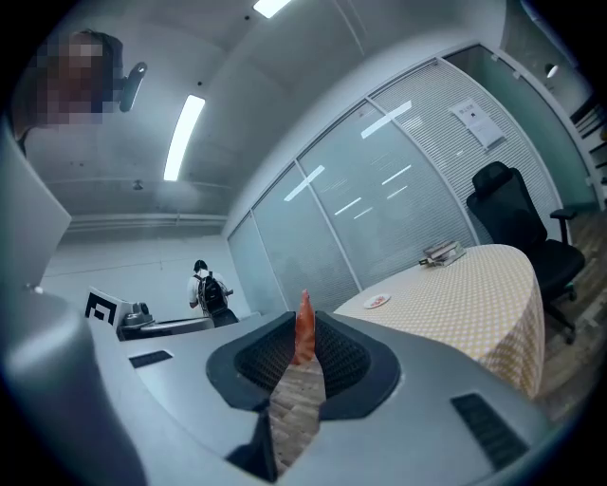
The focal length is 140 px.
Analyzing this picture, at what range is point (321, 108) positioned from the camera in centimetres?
138.6

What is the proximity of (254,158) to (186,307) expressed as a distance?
279.2cm

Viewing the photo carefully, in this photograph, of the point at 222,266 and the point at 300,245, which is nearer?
the point at 300,245

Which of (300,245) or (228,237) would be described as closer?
(300,245)

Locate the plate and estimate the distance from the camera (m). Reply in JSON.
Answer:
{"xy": [377, 301], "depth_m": 0.682}

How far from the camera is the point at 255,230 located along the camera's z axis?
7.200 feet

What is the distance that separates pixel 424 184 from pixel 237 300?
122.62 inches

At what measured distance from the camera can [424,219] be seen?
0.943 metres

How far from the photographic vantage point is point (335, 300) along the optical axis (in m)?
1.461

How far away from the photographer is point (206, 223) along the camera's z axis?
8.351ft

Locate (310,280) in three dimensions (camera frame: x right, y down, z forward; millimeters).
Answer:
(69, 446, 1636)

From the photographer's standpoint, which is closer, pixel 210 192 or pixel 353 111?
pixel 353 111

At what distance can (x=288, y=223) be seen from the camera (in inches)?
69.98

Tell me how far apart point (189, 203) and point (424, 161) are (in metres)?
3.729

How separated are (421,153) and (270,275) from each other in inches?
88.42

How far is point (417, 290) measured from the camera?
21.44 inches

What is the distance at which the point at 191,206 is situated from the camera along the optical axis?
2511 mm

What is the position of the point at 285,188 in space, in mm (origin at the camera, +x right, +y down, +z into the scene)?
(-255, -698, 1784)

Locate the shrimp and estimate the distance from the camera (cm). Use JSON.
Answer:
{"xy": [304, 327], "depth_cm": 10.2}
